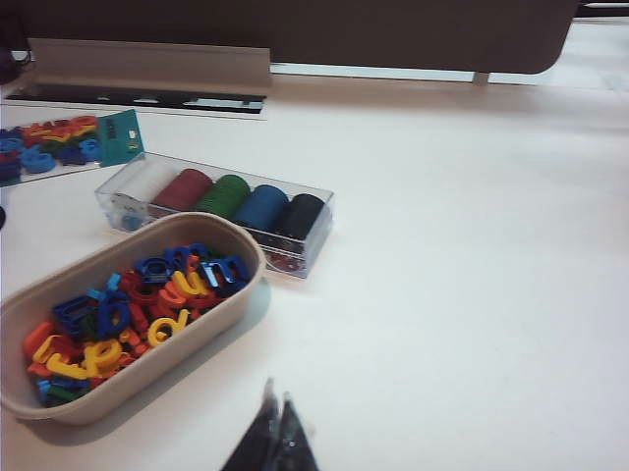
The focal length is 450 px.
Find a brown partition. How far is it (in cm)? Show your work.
Pixel: (294, 28)
Endpoints: (31, 37), (565, 37)
Apparent span = 565 - 31 = 534 px
Real span ≈ 79.8 cm
Depth = focal length · real span / apparent span = 450 · 79.8 / 534 = 67.2 cm
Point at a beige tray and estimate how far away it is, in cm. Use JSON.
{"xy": [220, 324], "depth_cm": 31.8}
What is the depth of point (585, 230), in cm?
43.6
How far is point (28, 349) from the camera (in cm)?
30.5
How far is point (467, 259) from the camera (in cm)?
40.4
